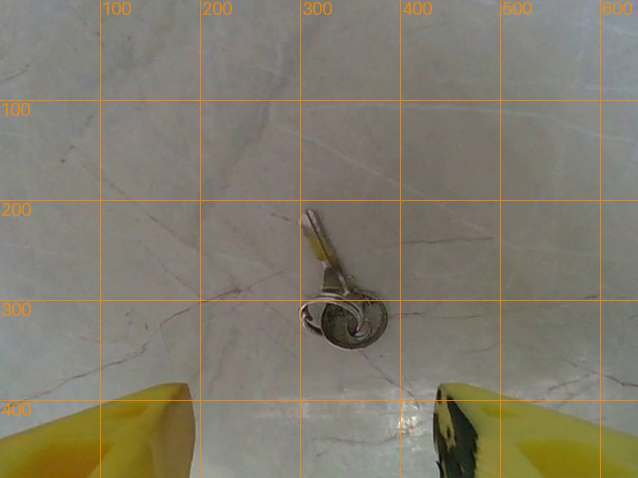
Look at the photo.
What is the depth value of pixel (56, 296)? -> about 14.5 cm
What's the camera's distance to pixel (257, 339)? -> about 13.0 cm
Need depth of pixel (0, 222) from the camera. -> about 14.3 cm
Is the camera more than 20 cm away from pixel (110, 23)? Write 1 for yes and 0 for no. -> 0
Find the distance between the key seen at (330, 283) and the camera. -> about 12.0 cm
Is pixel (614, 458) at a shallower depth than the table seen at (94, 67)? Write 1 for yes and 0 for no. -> 1
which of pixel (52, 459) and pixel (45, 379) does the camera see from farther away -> pixel (45, 379)
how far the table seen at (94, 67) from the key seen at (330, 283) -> about 7.9 cm
